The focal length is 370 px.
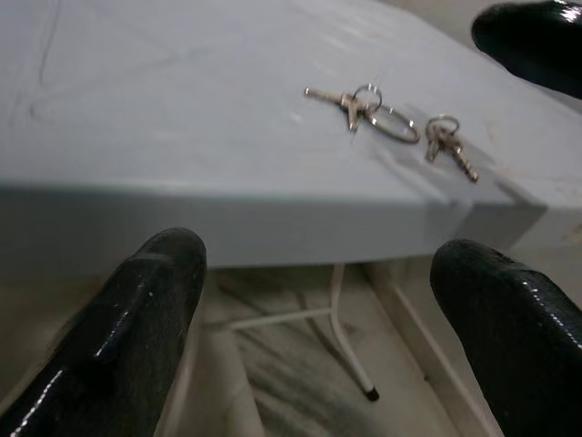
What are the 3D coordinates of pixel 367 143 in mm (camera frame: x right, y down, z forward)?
(43, -43, 213)

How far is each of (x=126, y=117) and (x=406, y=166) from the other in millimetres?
144

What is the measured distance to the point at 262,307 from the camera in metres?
0.976

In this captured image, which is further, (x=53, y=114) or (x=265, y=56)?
(x=265, y=56)

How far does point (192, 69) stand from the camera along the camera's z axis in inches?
8.48

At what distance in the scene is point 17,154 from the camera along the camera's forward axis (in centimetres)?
11.4

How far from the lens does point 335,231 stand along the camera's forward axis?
0.163 meters

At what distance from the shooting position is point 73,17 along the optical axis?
221 millimetres

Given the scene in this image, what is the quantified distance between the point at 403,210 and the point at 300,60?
0.186m

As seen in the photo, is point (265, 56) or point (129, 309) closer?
point (129, 309)

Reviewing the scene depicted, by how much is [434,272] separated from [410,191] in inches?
3.44

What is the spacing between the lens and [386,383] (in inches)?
36.88

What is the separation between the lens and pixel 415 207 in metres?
0.177

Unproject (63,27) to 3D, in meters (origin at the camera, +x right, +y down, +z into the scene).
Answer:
(-0.130, -0.107, 0.204)

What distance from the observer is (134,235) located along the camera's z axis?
12.4 centimetres

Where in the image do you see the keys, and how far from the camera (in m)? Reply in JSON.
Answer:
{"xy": [373, 104], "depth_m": 0.257}

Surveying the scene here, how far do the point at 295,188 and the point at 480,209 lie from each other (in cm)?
11.3

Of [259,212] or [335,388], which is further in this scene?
[335,388]
